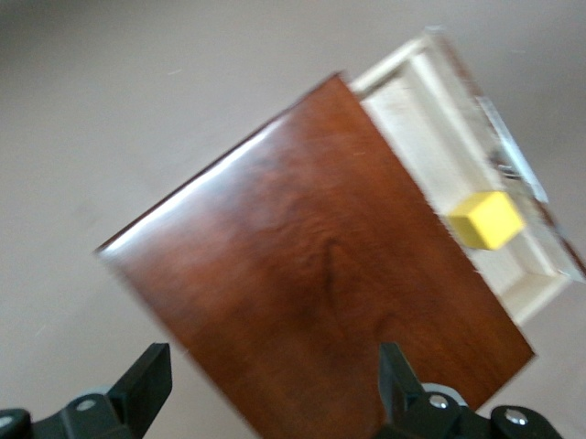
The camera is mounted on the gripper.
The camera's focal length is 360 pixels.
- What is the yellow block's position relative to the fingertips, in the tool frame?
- 22.3 cm right, then 4.6 cm up, then 23.4 cm forward
